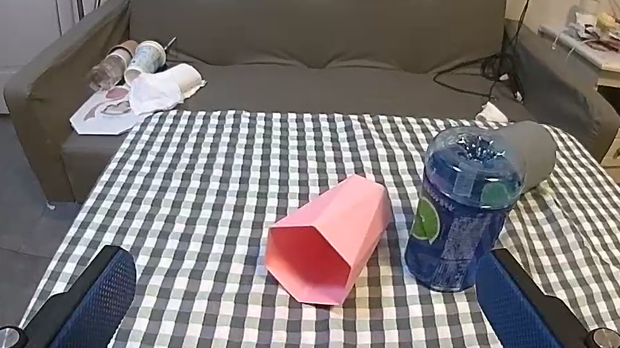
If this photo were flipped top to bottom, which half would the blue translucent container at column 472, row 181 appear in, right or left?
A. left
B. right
B
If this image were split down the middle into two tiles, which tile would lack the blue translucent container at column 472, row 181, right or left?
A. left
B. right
A
